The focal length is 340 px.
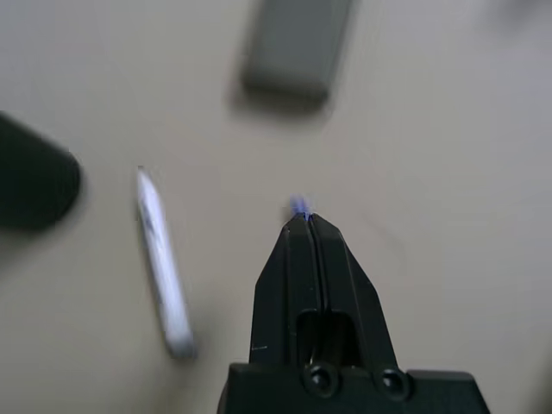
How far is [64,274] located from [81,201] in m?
0.050

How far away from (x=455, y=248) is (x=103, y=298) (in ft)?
0.735

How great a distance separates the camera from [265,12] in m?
0.222

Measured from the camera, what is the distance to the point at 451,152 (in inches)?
8.53

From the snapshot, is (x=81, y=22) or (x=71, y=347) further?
(x=81, y=22)

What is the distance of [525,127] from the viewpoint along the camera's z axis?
0.706 feet

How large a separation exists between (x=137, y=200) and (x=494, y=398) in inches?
9.80

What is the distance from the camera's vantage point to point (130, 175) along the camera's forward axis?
23.4cm

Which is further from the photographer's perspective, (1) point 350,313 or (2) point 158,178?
(2) point 158,178

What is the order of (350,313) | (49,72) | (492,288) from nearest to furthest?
(350,313) → (492,288) → (49,72)

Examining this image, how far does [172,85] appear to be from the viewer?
0.244 m

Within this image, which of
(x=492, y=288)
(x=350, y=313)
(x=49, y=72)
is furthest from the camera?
(x=49, y=72)

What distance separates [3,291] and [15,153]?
11.3cm

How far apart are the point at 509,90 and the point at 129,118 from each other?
10.19 inches

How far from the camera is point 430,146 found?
21.8 cm

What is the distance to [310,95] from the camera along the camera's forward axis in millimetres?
218

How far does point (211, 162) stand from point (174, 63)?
0.082 m

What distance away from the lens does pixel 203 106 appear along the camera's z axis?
238 millimetres

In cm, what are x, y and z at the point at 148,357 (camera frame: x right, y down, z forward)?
(-7.9, 9.3, 20.9)

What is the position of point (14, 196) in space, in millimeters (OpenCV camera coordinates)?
(-132, -6, 170)

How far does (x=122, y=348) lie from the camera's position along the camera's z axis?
210 mm

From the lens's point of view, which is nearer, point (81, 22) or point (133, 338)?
point (133, 338)

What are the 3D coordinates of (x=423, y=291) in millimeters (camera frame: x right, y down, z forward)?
(88, 51, 203)
